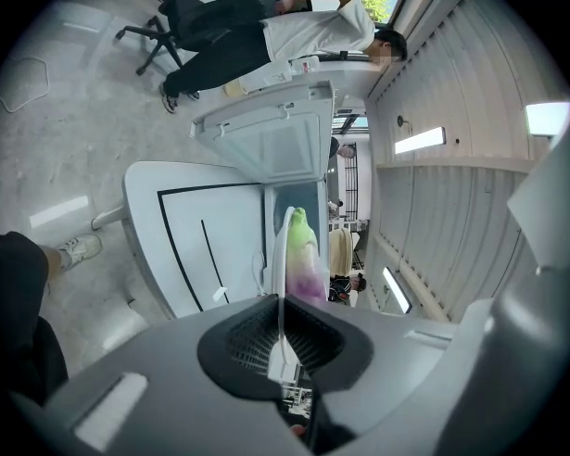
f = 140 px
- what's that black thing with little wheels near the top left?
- it's an office chair.
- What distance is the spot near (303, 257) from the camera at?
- 4.7 inches.
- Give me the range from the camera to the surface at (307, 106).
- 6.0 inches.
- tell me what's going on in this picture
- it's a sideways fisheye view of a bright indoor room with a few people around, showing a green, white and purple item by a white box-like thing with its lid or door open.
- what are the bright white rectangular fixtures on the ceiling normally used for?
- they're used to light up the room.
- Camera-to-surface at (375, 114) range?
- 101.3 inches.
